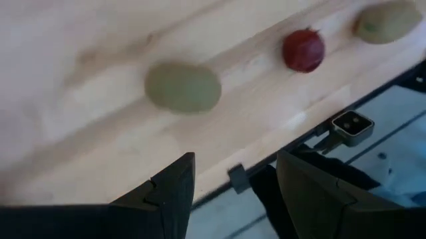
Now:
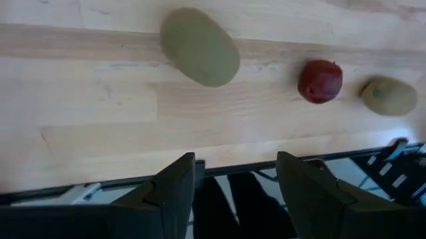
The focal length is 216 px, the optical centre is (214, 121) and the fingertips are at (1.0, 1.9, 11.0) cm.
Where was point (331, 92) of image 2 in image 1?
[318, 56]
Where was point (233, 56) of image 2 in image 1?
[210, 79]
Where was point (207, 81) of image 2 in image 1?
[200, 108]
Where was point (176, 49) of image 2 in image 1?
[162, 102]
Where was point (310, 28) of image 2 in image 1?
[269, 11]
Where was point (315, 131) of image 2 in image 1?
[329, 89]
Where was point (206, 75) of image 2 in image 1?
[196, 106]
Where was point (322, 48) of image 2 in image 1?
[292, 19]
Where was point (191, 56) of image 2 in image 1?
[176, 101]
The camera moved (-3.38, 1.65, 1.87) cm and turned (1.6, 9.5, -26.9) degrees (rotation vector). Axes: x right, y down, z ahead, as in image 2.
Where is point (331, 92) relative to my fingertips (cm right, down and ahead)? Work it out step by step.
Same point in image 1: (318, 56)
Lens distortion: small
Corrected for the turn = (318, 56) rotated by (-1.6, -9.5, 26.9) degrees = (293, 109)
Disparity in x = 293 - 331 = -38 px
Pixels from centre = 293 - 214 = 79 px
Depth = (focal length * move right - pixels from centre * move ahead) / disparity = (216 * (-3.38) - 79 * 1.87) / (-38) = (-730.08 - 147.73) / (-38) = -877.81 / (-38) = 23.1 cm
Right of the camera = (x - centre x) * depth / focal length = (331 - 214) * 23.1 / 216 = 12.5 cm
Down from the camera = (y - centre y) * depth / focal length = (92 - 121) * 23.1 / 216 = -3.1 cm
Offset = (right, down, depth) - fingertips = (12.5, -3.1, 23.1) - (1.0, 1.9, 11.0) = (11.5, -5.0, 12.1) cm
Would closing now pinch that exact spot? no
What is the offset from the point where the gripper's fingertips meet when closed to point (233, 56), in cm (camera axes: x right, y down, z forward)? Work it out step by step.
Same point in image 1: (210, 79)
Lens distortion: small
Corrected for the turn = (210, 79) rotated by (-1.6, -9.5, 26.9) degrees = (193, 79)
Disparity in x = 193 - 233 = -40 px
Pixels from centre = 193 - 214 = -21 px
Depth = (focal length * move right - pixels from centre * move ahead) / disparity = (216 * (-3.38) - (-21) * 1.87) / (-40) = (-730.08 - (-39.27)) / (-40) = -690.81 / (-40) = 17.3 cm
Right of the camera = (x - centre x) * depth / focal length = (233 - 214) * 17.3 / 216 = 1.5 cm
Down from the camera = (y - centre y) * depth / focal length = (56 - 121) * 17.3 / 216 = -5.2 cm
Offset = (right, down, depth) - fingertips = (1.5, -5.2, 17.3) - (1.0, 1.9, 11.0) = (0.5, -7.1, 6.3) cm
Would closing now pinch that exact spot? no
